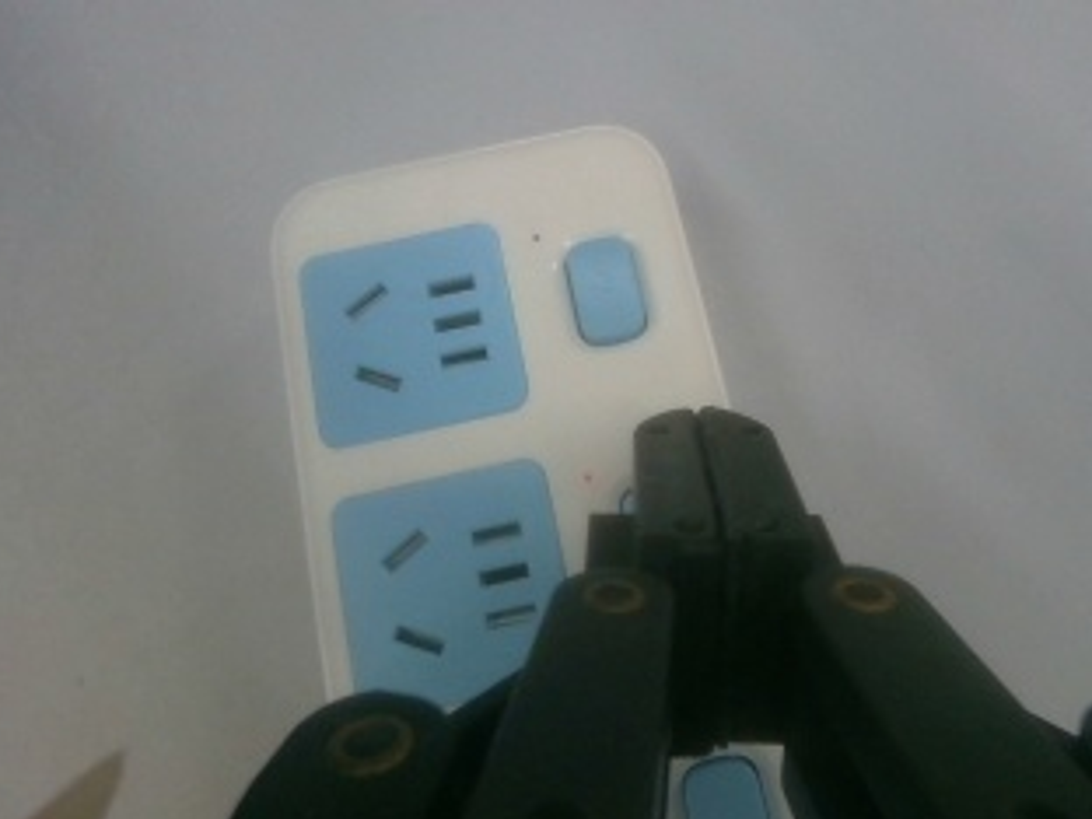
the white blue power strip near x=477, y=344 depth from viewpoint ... 124 mm
